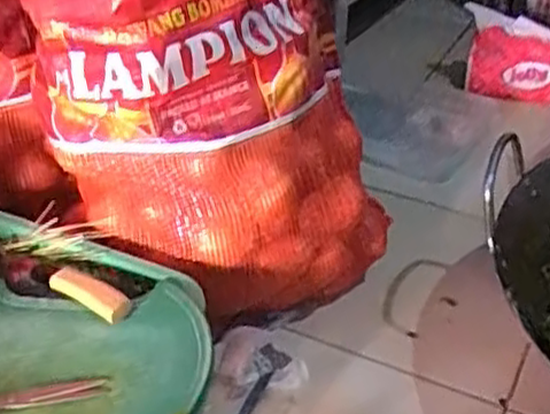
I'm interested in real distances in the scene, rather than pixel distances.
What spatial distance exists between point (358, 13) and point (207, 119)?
0.804 meters

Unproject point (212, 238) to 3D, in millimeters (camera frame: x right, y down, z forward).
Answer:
(-58, 29, 746)

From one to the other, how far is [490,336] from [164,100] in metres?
0.418

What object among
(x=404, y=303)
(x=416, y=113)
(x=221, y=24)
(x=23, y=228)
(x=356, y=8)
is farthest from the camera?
(x=356, y=8)

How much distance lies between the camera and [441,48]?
1.300m

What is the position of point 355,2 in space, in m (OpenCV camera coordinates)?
(0.142, -0.361, 1.427)

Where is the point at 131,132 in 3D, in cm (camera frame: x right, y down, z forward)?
(-13.0, -6.7, 72.1)

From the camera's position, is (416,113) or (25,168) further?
(416,113)

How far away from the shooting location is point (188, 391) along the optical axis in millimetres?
578

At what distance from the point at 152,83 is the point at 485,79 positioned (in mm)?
663

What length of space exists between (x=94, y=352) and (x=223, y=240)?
0.168 m

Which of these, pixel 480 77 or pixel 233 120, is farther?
pixel 480 77

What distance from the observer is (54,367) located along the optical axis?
640 millimetres

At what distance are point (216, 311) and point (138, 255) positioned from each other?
0.333 ft

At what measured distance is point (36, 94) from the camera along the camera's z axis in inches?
30.68

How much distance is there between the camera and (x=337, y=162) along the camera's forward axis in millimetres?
793

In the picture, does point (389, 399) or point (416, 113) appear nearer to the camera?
point (389, 399)

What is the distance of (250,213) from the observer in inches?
29.47

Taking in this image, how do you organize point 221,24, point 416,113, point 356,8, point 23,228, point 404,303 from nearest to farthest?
point 221,24
point 23,228
point 404,303
point 416,113
point 356,8

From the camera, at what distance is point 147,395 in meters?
0.594

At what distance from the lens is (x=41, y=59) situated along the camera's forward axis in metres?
0.715

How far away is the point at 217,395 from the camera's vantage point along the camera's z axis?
0.758 m

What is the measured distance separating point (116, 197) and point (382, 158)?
1.449 ft
